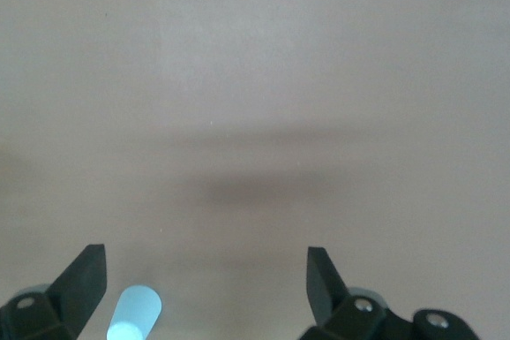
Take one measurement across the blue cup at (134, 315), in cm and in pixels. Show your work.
Actual size ~ 7.1 cm
Opposite edges: (114, 308), (155, 322)
Apparent size = sqrt((155 - 114)**2 + (322 - 308)**2) = 43 px
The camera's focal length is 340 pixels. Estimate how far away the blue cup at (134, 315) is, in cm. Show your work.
Depth = focal length * actual size / apparent size = 340 * 7.1 / 43 = 56.1 cm
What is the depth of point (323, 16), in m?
0.52
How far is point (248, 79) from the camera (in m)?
0.53
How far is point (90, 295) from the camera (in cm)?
13.5
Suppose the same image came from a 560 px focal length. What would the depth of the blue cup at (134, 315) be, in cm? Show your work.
Depth = focal length * actual size / apparent size = 560 * 7.1 / 43 = 92.5 cm
